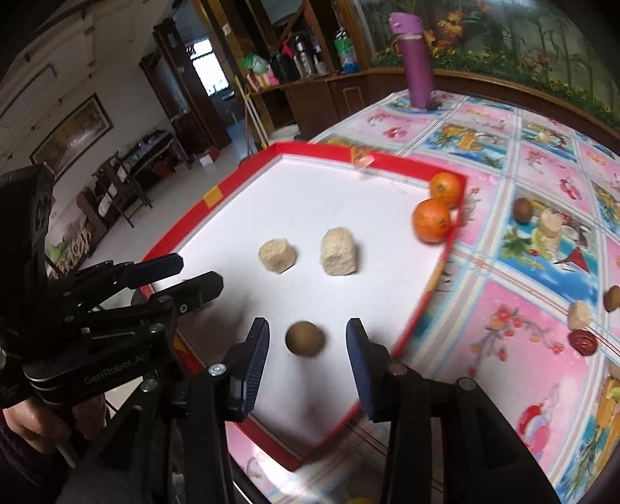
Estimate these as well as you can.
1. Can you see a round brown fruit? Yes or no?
yes
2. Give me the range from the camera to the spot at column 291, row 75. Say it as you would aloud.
fifty inches
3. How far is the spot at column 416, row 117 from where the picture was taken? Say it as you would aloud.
fourteen inches
